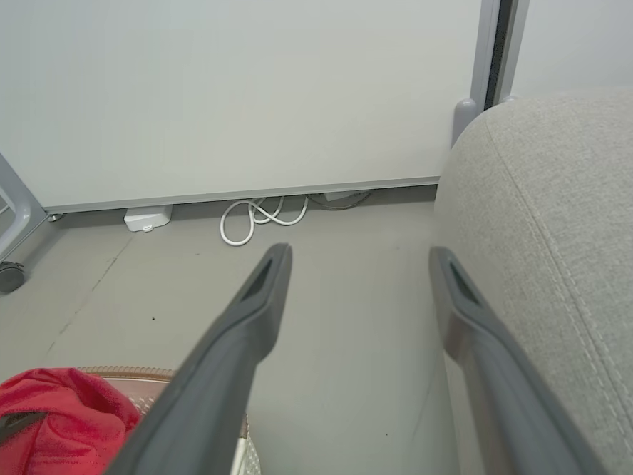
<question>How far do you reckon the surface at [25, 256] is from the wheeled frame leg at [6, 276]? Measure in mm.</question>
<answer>110 mm</answer>
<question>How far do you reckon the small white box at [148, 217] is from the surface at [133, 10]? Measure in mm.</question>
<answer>434 mm</answer>
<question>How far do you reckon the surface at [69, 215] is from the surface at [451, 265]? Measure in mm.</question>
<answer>1103 mm</answer>
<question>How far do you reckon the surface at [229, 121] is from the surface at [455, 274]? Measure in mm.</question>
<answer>659 mm</answer>
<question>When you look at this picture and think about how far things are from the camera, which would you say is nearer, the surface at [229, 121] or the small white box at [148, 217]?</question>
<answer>the surface at [229, 121]</answer>
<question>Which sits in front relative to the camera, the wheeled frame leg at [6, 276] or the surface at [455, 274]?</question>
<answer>the surface at [455, 274]</answer>
